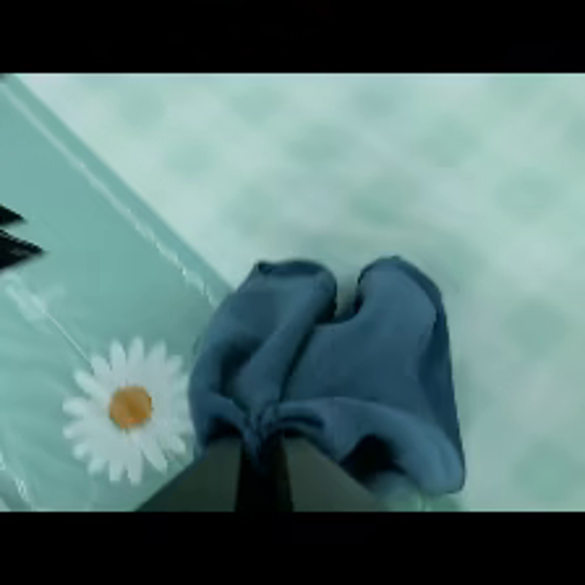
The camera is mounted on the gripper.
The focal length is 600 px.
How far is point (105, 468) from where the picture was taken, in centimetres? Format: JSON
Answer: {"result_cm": 48.6}
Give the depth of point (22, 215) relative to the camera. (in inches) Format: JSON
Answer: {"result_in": 22.4}
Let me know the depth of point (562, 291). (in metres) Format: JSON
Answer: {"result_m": 0.435}
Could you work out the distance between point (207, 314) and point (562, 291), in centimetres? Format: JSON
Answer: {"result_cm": 27.0}
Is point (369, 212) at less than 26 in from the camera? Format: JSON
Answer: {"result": true}
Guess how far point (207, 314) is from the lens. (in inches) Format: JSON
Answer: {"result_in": 19.6}
